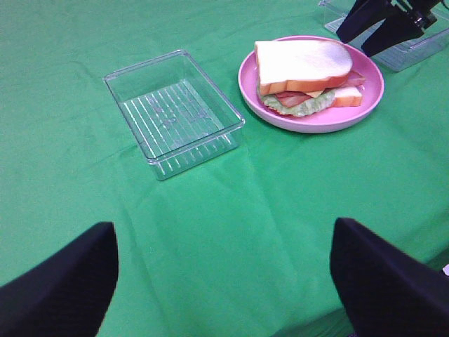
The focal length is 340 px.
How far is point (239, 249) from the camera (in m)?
0.375
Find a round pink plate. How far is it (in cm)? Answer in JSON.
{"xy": [331, 119], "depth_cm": 49.1}
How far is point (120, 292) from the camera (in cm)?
35.0
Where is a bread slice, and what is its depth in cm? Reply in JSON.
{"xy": [306, 66], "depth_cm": 49.4}
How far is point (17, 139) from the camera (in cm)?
49.8
